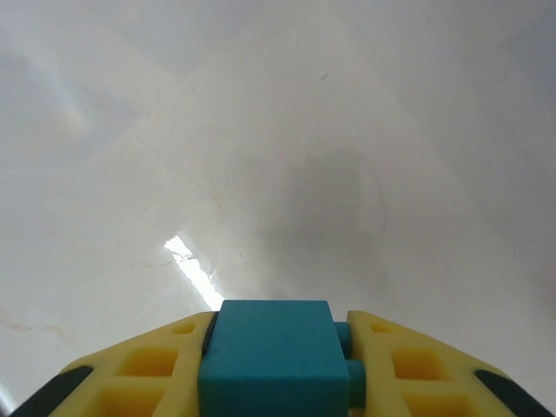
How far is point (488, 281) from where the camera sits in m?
0.128

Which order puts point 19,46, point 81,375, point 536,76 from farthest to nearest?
1. point 19,46
2. point 536,76
3. point 81,375

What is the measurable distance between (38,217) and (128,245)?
0.044 meters

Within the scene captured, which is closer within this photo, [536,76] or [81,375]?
[81,375]

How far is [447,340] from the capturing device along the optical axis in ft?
0.433

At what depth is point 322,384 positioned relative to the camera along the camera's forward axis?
0.200ft

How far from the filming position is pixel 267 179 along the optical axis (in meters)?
0.136

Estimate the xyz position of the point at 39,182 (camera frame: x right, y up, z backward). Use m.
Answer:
(-0.104, 0.011, -0.149)

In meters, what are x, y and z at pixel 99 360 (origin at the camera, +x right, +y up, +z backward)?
(-0.034, -0.029, -0.065)

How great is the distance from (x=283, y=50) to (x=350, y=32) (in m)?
0.026

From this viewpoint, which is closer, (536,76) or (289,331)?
(289,331)

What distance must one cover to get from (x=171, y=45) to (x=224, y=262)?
0.296 feet

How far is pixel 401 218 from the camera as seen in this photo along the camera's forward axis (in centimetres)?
13.0

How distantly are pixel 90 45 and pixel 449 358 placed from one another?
0.165 meters

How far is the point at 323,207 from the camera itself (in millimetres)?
134

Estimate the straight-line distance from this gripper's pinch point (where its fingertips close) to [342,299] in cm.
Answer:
4.9

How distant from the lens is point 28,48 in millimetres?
144

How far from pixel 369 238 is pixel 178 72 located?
101 millimetres

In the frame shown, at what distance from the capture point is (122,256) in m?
0.146

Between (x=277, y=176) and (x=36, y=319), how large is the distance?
129 mm

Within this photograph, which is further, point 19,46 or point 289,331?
point 19,46

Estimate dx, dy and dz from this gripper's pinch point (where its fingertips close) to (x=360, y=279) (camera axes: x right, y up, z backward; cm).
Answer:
(3.2, 0.6, -4.0)

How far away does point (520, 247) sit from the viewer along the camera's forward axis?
0.413ft

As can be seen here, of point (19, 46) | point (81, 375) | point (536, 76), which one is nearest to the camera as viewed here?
point (81, 375)

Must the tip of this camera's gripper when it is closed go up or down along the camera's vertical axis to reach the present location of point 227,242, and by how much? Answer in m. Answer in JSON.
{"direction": "up", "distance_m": 0.020}

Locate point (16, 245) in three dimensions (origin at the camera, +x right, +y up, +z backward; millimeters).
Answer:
(-118, -17, -153)

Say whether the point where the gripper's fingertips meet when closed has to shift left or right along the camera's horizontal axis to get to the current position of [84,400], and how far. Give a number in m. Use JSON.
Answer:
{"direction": "left", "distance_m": 0.031}
